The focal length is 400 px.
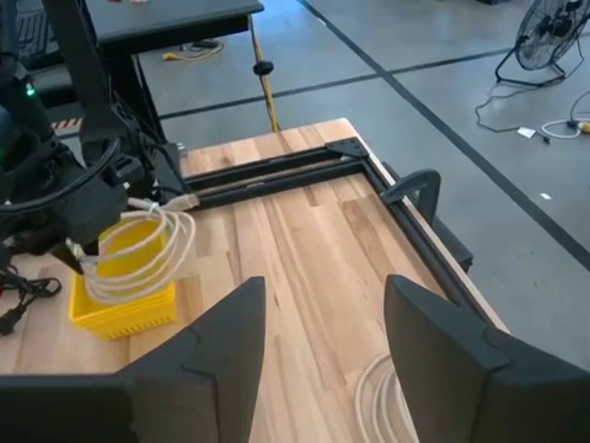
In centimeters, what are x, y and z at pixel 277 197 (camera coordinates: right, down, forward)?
(-3.0, -3.9, 65.9)

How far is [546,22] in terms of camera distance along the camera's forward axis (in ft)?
8.11

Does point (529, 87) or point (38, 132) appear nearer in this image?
point (38, 132)

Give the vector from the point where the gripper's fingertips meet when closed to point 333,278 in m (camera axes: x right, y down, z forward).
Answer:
(0.042, 0.057, 0.420)

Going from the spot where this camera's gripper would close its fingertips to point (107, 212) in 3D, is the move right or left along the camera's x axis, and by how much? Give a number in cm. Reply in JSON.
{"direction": "left", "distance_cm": 17.1}

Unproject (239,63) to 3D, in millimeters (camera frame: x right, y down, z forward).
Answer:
(-458, -1292, 3253)

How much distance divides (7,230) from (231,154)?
0.47m

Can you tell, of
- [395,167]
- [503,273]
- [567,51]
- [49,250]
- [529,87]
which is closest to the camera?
[49,250]

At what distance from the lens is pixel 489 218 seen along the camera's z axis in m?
1.79

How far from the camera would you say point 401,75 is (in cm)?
289.5

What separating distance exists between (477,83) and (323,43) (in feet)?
4.60

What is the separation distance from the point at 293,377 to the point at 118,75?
0.89 meters

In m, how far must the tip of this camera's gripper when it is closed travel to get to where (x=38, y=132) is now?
0.31

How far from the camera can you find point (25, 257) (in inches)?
23.47

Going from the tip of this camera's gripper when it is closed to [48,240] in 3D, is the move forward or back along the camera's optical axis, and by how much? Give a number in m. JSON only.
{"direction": "forward", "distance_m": 0.237}

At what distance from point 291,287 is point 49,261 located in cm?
37.0

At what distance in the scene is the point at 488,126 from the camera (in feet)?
7.65

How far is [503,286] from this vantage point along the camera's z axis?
1.52 meters

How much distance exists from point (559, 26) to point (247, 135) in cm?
206.2

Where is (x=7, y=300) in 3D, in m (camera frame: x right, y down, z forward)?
(-0.395, 0.109, 0.536)

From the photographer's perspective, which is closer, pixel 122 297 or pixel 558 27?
pixel 122 297

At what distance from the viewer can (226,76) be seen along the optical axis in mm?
3074

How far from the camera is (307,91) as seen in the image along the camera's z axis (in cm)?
285.5

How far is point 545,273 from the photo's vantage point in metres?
1.55

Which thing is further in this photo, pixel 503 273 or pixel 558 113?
pixel 558 113

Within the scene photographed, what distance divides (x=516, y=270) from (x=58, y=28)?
1.66 meters

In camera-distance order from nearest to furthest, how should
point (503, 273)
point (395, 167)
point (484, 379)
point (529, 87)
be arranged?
point (484, 379) < point (503, 273) < point (395, 167) < point (529, 87)
